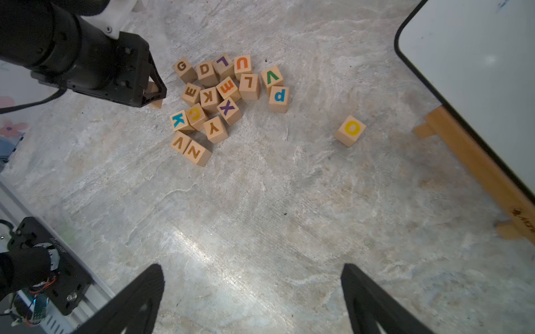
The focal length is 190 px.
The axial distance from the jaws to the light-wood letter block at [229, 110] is 10.2 inches.
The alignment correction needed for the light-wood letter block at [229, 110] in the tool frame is 1.9 inches left and 1.0 inches up.
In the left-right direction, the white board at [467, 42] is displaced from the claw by 9.1 inches right.
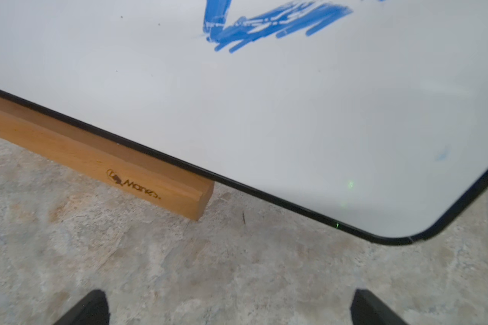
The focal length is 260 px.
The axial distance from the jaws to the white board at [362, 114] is 1.8 inches.
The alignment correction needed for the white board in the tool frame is 2.2 inches right and 2.1 inches up.
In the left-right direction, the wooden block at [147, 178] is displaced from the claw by 2.0 inches left.
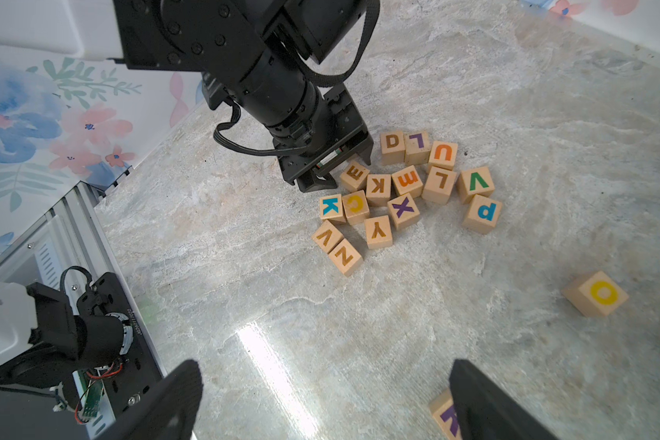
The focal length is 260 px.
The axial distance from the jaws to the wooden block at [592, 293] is 5.3 inches.
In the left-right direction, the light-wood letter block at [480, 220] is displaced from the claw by 6.5 inches right.
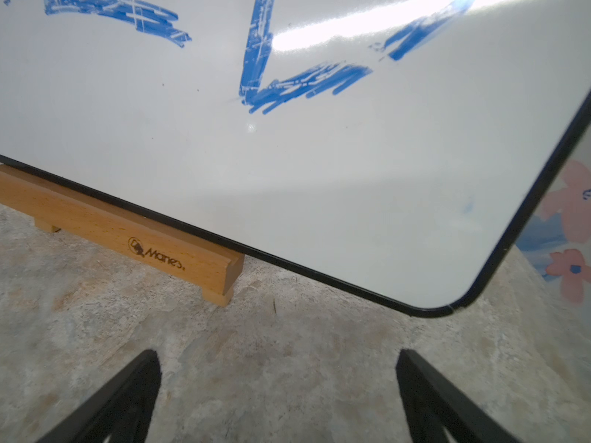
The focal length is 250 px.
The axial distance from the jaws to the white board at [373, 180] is 2.0 inches.
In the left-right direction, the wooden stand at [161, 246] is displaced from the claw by 2.7 inches left.
